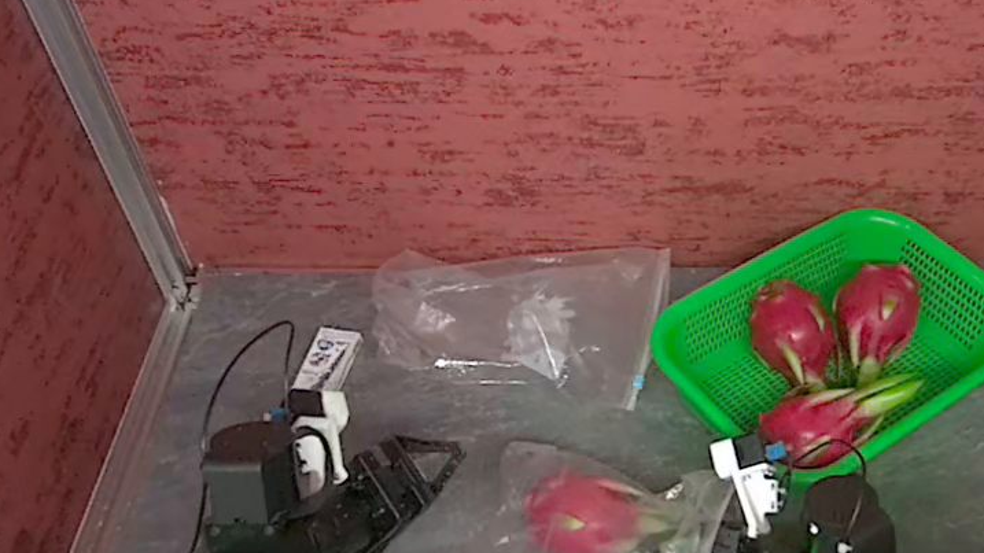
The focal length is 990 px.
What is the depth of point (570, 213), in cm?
119.2
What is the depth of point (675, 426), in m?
1.093
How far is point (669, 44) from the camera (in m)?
1.012
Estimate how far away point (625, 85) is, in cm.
104.6
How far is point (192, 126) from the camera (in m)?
1.103
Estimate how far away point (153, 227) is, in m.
1.181
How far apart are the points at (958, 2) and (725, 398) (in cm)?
46.6
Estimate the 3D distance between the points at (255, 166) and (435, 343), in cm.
29.2
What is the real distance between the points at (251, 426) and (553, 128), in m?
0.518
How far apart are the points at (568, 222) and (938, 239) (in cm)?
43.4
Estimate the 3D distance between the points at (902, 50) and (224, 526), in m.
0.785
